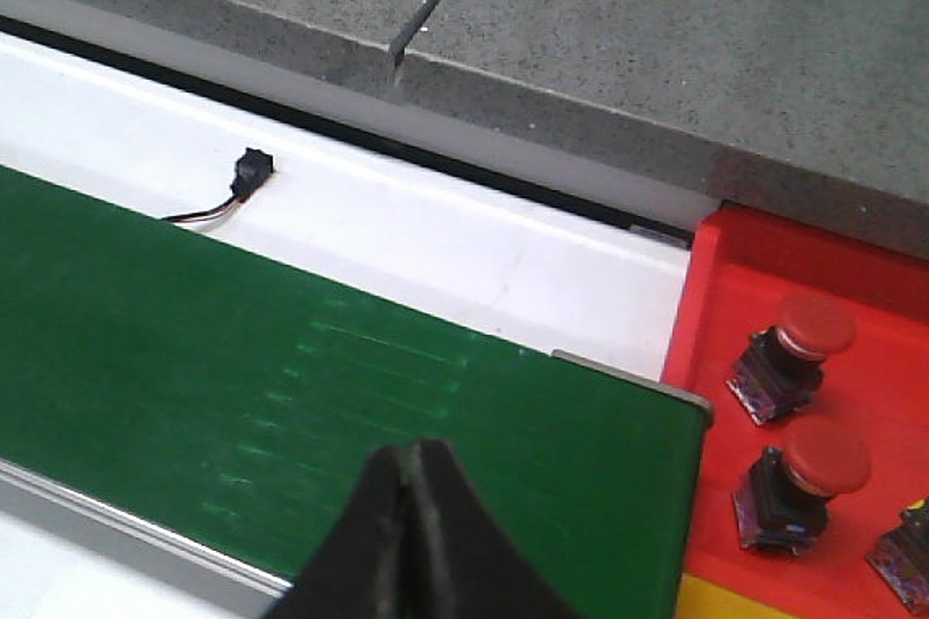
Which way does the red button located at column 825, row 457 have to go in the picture to reach the red tray located at column 754, row 257? Up or down?

up

quick depth q: does the red tray located at column 754, row 257 need to go farther from the cam or closer to the cam to get to the red button?

closer

Does the red button have to move left or right to be centred horizontally in the picture?

left

